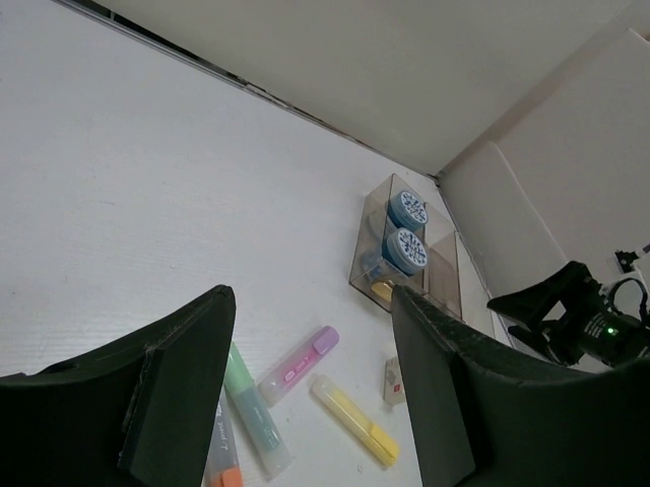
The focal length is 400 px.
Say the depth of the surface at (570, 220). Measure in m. 0.778 m.
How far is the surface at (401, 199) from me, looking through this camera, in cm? 59.7 cm.
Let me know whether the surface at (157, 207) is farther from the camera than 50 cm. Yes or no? No.
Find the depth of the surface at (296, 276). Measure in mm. 472 mm.
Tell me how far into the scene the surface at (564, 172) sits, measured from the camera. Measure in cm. 79.9 cm.
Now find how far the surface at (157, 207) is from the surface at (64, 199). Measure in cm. 8.1 cm.
